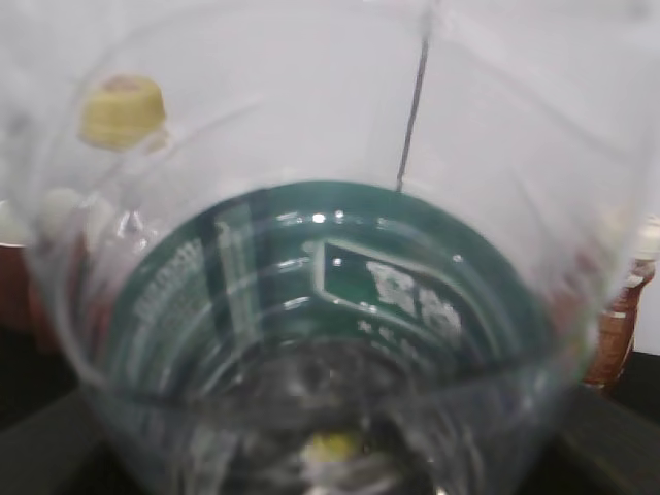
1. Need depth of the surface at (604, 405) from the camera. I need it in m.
0.07 m
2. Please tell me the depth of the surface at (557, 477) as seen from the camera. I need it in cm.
7 cm
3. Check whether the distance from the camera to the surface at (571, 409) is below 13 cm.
yes
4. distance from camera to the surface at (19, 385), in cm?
32 cm
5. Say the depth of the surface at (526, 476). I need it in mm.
77 mm
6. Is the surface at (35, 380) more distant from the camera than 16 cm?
yes
